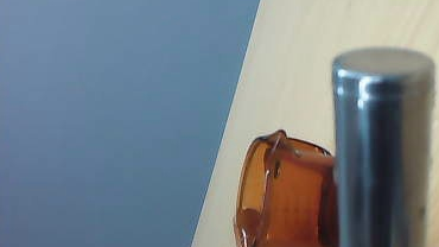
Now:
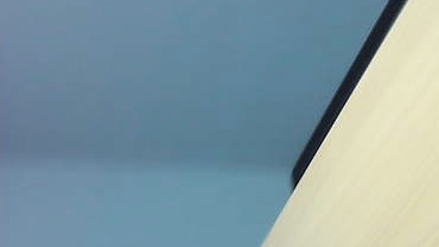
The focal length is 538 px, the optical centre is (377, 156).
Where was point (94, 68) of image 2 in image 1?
[70, 164]
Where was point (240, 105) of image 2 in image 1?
hidden
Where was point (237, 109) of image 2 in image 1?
hidden
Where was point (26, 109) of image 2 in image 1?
[3, 207]
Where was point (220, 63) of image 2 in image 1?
[193, 158]
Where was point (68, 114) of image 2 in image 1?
[43, 212]
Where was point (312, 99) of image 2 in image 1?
hidden
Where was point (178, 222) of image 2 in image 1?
out of view
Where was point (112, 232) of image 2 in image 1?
out of view
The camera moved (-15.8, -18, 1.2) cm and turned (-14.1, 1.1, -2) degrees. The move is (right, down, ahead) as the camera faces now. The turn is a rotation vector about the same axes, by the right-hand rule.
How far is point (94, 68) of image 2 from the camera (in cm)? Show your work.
Match in image 1: (70, 164)
Lens distortion: small
Without the rotation = (70, 164) rotated by (14.1, -1.1, 2) degrees = (49, 17)
Parallax in y = 17 - 68 = -51 px
Pixels from centre = 17 - 156 = -139 px
Depth = (focal length · move down - pixels from centre · move ahead) / parallax = (538 · (-18) - (-139) · 1.2) / (-51) = (-9684 - (-166.8)) / (-51) = -9517.2 / (-51) = 186.6 cm
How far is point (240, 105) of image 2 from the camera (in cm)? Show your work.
Match in image 1: hidden, so can't triangulate
Depth ≈ 222.2 cm
